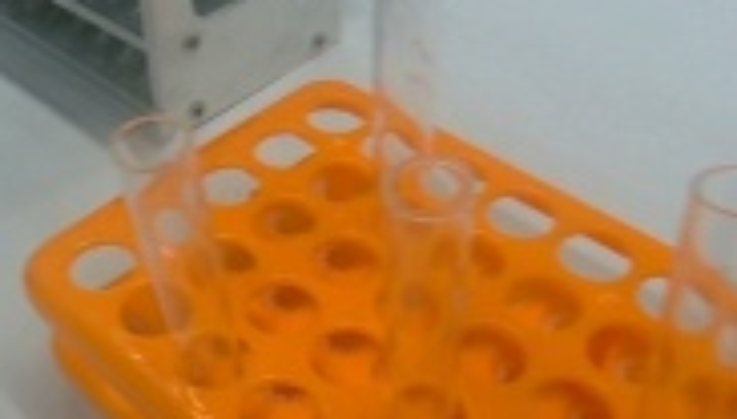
- farther from camera: pixel <537, 344> or pixel <501, 187>?
- Pixel <501, 187>
- farther from camera: pixel <243, 255> or pixel <142, 78>?
- Pixel <142, 78>
- Need depth of pixel <477, 275> from the camera. [centimetres]
- Approximately 23.2 cm
- I need to know if pixel <348, 235> is closer than 40 cm to the camera. Write 1 for yes and 0 for no.
- 1
- Let me know the depth of pixel <610, 239>. [centimetres]
- Approximately 23.7 cm
